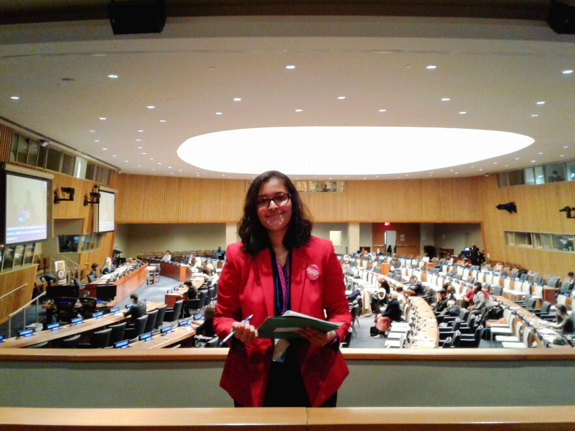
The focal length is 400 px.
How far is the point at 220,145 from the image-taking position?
21.4m

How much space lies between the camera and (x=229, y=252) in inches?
72.8

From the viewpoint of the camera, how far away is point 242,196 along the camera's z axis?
25076 mm

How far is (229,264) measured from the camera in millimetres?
1814

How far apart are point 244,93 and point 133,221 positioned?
55.8 feet

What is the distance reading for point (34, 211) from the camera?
11002 mm

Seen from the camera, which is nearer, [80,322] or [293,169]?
[80,322]

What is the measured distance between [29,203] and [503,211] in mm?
21862

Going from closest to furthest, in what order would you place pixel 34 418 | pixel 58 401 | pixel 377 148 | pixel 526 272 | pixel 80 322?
pixel 34 418 < pixel 58 401 < pixel 80 322 < pixel 526 272 < pixel 377 148

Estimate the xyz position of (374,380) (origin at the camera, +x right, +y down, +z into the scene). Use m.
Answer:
(0.53, 1.01, 2.48)

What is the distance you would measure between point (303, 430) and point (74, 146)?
15.0m

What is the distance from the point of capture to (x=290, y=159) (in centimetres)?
2436

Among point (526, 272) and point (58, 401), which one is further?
point (526, 272)

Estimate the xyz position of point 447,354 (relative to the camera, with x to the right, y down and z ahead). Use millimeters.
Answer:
(971, 847, 2458)

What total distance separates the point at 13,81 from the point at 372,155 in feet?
62.7

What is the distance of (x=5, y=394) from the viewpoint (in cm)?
252

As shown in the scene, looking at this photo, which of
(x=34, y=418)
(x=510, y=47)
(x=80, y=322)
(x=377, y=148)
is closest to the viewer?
(x=34, y=418)

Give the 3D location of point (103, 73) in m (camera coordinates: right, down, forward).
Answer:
(-3.00, -2.31, 6.56)

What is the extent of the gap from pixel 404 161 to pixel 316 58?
19104 millimetres

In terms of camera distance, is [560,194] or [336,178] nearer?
[560,194]

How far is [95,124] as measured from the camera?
1058 cm

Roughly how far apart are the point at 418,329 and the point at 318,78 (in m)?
4.85

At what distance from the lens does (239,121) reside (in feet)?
34.9
